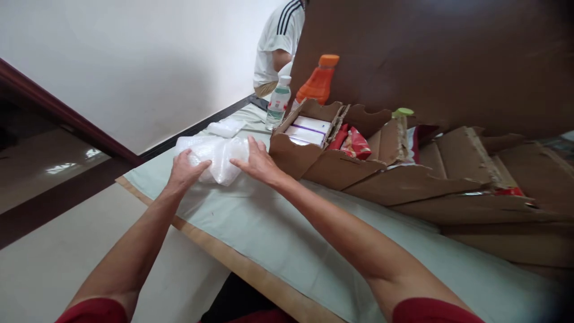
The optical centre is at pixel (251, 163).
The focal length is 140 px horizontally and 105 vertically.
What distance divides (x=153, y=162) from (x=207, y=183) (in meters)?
0.218

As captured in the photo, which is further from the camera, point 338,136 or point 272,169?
point 338,136

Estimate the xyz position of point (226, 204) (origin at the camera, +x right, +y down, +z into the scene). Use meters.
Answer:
(-0.062, 0.139, 0.357)

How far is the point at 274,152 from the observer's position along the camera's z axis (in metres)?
0.337

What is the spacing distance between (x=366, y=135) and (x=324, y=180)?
0.677 feet

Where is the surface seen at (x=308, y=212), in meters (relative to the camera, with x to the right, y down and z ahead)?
(0.093, 0.108, 0.229)

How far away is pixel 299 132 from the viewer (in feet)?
1.237

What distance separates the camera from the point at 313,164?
0.327 meters

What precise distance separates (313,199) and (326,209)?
0.026 meters

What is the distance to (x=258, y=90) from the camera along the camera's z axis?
1.090 m

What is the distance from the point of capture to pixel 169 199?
0.267 metres

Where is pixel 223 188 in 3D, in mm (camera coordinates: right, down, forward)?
(-75, 93, 383)

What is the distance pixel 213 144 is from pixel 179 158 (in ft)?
0.347

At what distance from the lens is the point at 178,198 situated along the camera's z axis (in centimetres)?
28.5

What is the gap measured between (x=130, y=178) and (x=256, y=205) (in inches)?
15.10

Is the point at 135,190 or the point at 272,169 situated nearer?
the point at 272,169

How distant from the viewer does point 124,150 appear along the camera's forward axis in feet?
3.008

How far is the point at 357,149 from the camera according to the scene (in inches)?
14.39

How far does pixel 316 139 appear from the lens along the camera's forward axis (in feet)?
1.125

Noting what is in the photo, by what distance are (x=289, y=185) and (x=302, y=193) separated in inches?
1.03
